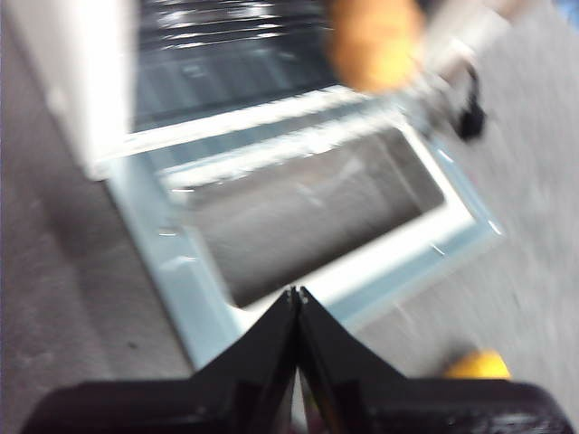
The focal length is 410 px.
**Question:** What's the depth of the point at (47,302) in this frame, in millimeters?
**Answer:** 257 mm

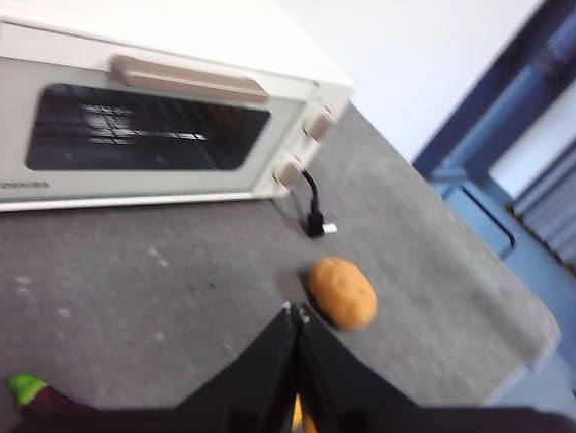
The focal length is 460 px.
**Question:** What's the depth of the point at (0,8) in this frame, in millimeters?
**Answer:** 288 mm

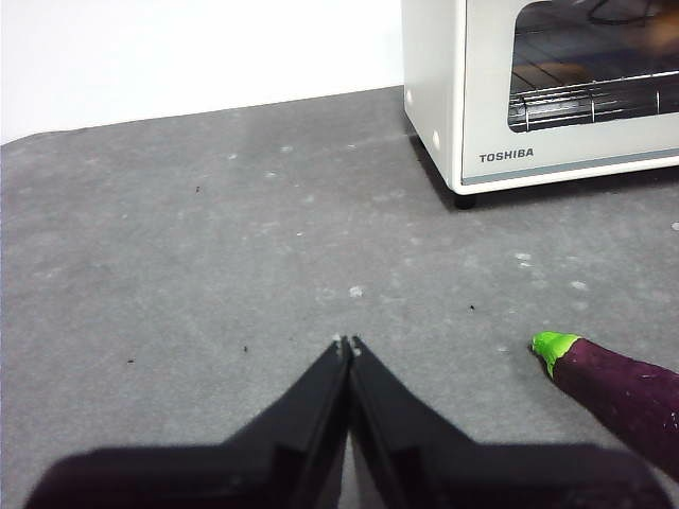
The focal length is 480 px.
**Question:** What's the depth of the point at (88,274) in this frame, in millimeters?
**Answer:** 394 mm

